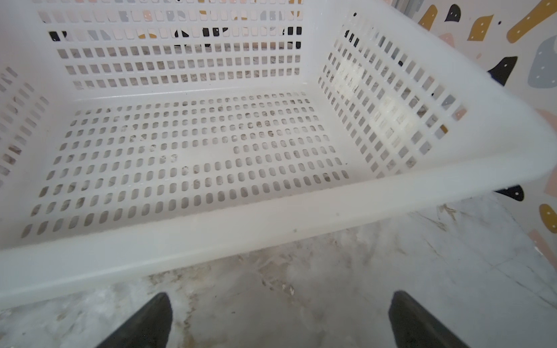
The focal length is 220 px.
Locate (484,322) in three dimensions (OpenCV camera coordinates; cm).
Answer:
(13.8, 9.2, 14.6)

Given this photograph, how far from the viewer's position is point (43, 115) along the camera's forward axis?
0.205 m

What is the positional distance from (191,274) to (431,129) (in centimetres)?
19.0

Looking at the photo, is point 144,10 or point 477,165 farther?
point 144,10

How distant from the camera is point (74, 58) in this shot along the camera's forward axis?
0.225 metres

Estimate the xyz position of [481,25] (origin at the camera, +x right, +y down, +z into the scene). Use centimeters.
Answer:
(25.9, -17.6, 28.3)

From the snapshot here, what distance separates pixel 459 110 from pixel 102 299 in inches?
10.03

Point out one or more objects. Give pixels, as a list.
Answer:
- white perforated basket (244, 234)

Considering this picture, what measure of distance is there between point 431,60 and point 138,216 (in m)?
0.239

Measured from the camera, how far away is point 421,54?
0.166 meters

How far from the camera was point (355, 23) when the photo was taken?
0.229 metres

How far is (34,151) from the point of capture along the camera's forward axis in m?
0.190

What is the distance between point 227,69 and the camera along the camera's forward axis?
0.845ft

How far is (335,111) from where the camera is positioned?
0.249m

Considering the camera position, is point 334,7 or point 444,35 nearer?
point 334,7

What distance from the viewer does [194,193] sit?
0.185 metres

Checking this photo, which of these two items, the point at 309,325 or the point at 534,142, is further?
the point at 309,325

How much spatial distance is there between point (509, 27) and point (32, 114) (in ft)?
1.607
